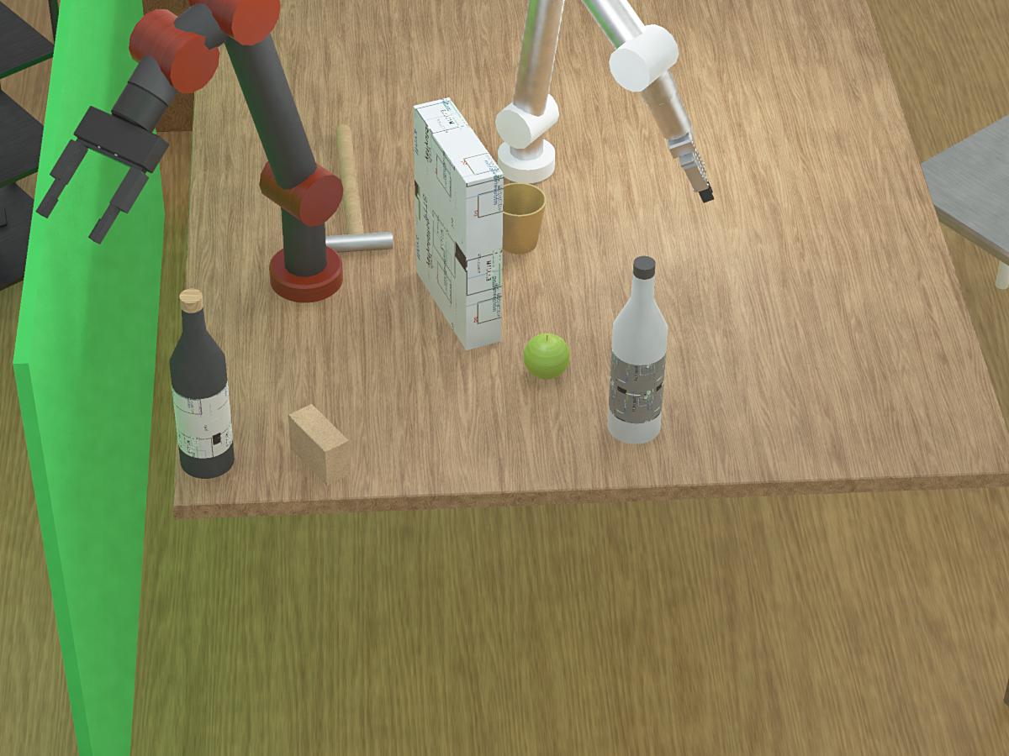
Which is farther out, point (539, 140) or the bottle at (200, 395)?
Point (539, 140) lies farther out.
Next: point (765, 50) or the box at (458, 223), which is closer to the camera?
Pretty sure it's the box at (458, 223).
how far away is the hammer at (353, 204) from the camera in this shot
It's about 3.76 m away.
